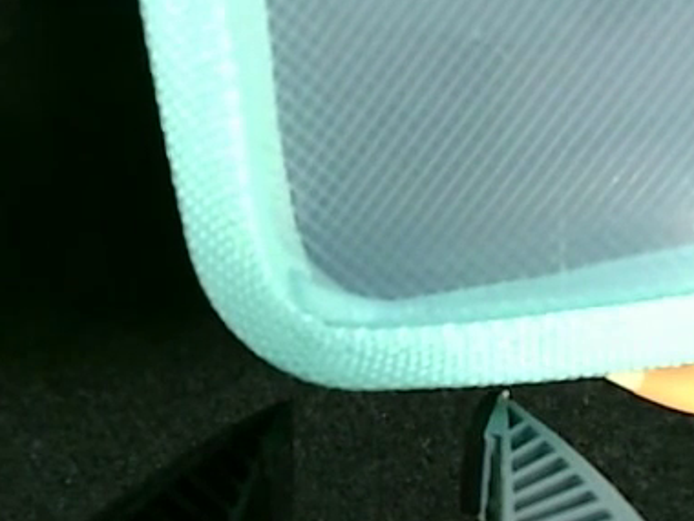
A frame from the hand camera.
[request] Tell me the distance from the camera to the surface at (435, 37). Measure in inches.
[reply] 5.3 inches
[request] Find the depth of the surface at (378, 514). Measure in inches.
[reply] 6.6 inches
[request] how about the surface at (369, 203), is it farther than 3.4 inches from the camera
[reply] yes
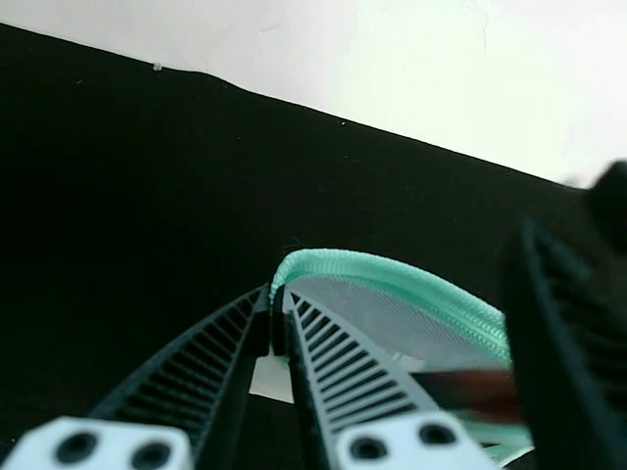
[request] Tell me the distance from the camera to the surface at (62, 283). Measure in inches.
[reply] 9.8 inches
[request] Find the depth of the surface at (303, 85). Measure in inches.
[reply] 12.2 inches
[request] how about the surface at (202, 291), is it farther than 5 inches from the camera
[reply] yes
